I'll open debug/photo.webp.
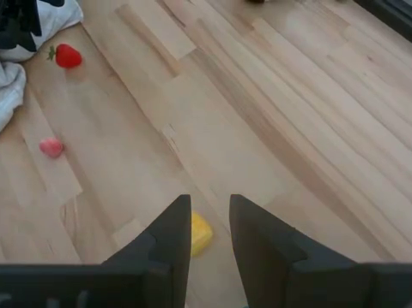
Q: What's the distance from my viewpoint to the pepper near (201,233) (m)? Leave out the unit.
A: 0.323
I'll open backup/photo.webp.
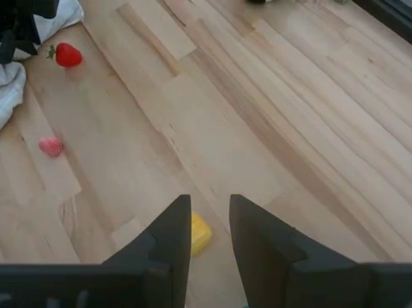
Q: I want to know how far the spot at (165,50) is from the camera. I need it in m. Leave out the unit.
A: 0.468
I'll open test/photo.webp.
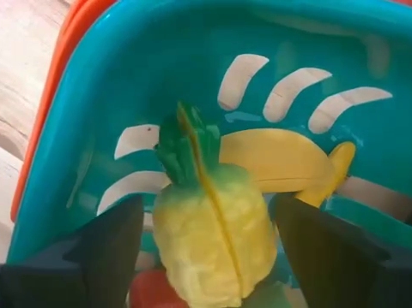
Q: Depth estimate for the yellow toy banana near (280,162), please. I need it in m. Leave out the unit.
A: 0.132
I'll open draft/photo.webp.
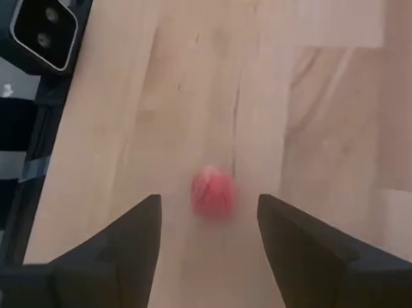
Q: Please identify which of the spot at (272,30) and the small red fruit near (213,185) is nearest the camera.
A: small red fruit near (213,185)
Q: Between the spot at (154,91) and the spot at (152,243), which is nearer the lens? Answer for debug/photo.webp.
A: spot at (152,243)
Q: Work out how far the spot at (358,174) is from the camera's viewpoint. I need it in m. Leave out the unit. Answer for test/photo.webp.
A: 0.166
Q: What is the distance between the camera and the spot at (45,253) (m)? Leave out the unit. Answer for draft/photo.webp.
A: 0.170
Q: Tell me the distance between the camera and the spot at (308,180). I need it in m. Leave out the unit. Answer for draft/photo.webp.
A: 0.153
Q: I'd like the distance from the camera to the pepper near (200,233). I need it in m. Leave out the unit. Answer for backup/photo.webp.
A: 0.323
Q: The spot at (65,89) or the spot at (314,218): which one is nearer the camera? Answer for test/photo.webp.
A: spot at (65,89)
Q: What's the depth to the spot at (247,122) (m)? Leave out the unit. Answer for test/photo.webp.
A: 0.161
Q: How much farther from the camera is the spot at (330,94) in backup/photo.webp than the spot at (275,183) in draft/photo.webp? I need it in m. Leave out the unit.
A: 0.262
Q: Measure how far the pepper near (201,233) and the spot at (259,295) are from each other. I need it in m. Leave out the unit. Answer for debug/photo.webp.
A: 0.252
